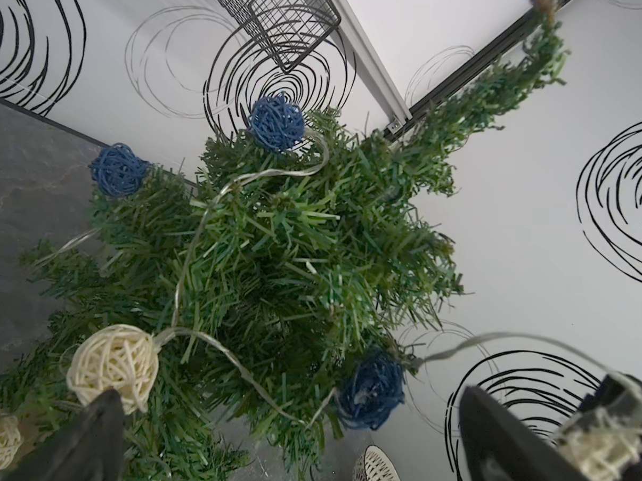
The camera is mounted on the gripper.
Input: Length of the dark blue ball seen at <370, 398> (longest side)? Give it in m.
Output: 0.039
Input: Give me the depth of the dark blue ball seen at <370, 398>. Give it in m.
Output: 0.178
